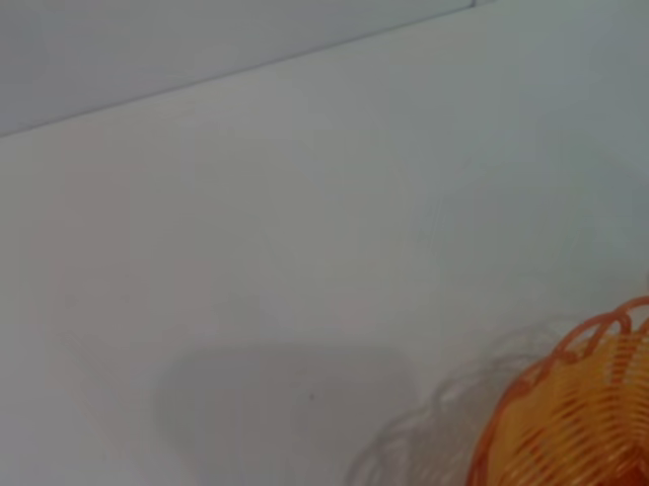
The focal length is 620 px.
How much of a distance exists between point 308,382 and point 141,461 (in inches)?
2.96

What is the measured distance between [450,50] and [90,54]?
28.3 centimetres

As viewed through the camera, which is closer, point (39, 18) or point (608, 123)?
point (39, 18)

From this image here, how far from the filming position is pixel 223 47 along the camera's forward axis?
385 millimetres

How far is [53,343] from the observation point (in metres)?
0.26

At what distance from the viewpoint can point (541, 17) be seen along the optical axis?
567mm

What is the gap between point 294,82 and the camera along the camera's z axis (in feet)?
1.37

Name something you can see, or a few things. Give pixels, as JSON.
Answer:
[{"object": "basket", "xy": [578, 415]}]

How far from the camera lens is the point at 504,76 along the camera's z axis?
1.591 feet

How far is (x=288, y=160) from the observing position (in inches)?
14.41

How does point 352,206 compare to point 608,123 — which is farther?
point 608,123

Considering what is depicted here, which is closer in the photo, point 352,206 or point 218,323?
point 218,323

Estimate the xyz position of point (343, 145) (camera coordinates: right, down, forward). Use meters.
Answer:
(0.016, -0.063, 0.387)

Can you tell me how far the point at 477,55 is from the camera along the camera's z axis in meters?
0.50

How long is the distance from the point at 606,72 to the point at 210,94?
343mm

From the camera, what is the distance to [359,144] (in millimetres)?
391

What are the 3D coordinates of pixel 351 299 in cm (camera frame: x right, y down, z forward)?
(1.7, 2.7, 30.7)

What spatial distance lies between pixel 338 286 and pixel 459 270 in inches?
2.82
